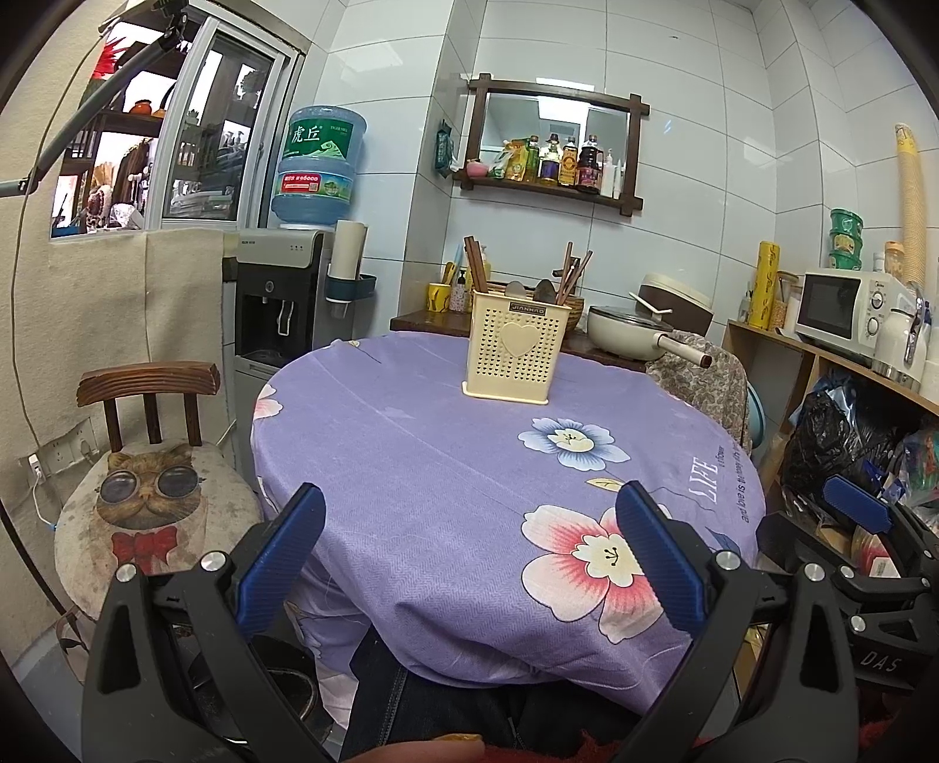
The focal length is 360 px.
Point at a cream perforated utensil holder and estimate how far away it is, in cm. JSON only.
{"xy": [516, 337], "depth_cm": 51.3}
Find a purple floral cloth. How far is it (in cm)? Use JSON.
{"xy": [470, 536], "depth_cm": 25.4}
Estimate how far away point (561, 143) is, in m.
1.185
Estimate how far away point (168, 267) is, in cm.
68.3
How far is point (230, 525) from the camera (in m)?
0.325
